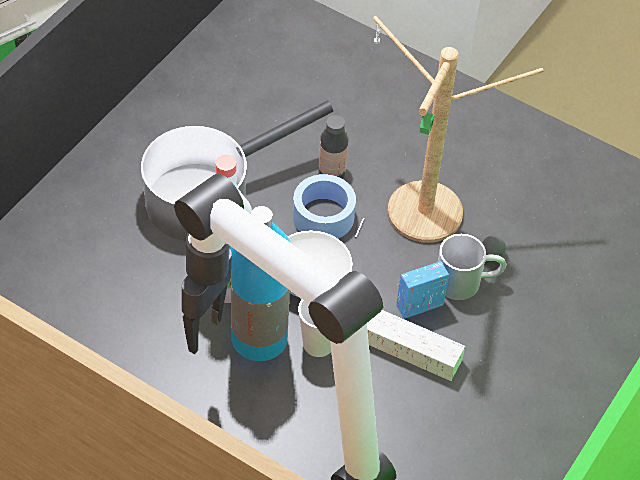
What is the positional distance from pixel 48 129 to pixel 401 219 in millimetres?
597

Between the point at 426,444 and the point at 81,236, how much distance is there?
26.12 inches

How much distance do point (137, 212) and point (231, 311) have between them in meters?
0.312

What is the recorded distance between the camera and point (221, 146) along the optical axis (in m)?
2.526

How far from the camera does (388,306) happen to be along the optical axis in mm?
2421

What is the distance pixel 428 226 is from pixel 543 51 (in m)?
1.449

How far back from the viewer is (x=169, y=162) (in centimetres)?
255.2

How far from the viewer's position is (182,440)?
66.47 inches

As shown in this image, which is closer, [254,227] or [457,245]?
[254,227]

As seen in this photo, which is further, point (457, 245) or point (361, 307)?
point (457, 245)

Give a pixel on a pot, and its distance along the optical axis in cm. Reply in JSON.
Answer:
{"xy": [196, 162], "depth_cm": 257.4}

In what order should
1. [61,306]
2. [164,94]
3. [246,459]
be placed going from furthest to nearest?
[164,94], [61,306], [246,459]

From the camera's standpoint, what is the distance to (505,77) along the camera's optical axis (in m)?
3.767

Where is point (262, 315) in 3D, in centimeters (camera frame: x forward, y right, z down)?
(225.0, -8.5, 11.2)

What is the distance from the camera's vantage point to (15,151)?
243.2 centimetres

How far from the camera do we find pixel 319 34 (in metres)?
2.780

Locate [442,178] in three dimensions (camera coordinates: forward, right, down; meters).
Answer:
(2.586, 0.208, -0.105)

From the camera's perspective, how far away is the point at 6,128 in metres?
2.375
